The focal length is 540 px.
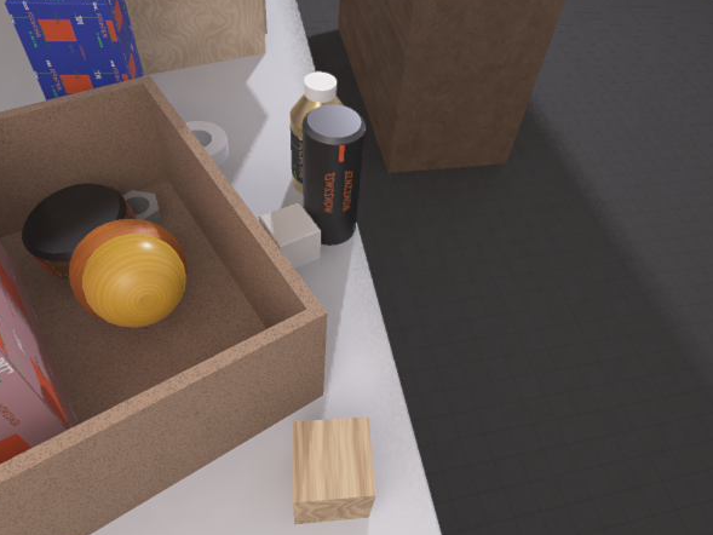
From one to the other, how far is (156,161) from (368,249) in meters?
0.853

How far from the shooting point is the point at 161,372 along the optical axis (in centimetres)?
44.7

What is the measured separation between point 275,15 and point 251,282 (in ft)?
1.764

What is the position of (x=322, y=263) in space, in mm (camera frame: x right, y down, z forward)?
(-33, -4, 530)

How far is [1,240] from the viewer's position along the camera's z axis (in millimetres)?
518

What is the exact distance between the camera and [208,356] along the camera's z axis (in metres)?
0.458

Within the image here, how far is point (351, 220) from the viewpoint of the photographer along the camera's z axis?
526 millimetres

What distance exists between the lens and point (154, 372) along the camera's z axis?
446 mm

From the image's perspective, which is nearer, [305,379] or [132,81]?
[305,379]

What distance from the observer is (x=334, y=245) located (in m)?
0.540

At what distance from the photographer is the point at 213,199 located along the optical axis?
44.4 cm

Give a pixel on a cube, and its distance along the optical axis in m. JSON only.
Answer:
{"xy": [293, 234], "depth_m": 0.495}

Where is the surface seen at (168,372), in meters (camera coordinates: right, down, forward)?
(-0.149, 0.083, 0.447)

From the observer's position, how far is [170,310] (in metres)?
0.371

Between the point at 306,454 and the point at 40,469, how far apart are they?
0.488 ft

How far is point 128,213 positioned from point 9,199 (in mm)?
110

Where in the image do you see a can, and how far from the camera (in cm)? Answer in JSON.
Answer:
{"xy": [70, 223], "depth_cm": 46.9}
